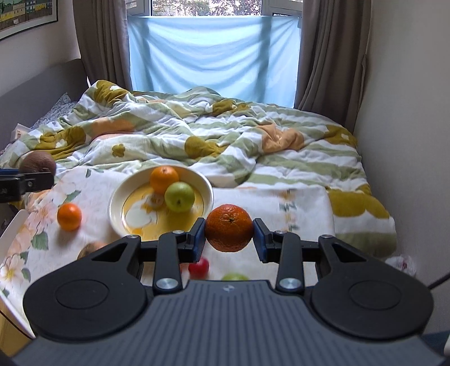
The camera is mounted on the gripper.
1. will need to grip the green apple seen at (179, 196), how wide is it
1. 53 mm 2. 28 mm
1
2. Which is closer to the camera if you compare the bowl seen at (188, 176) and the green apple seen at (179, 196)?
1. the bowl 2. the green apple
2
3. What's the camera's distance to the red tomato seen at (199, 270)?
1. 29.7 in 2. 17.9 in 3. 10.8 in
3
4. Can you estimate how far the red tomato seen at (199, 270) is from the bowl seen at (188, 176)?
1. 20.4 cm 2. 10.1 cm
1
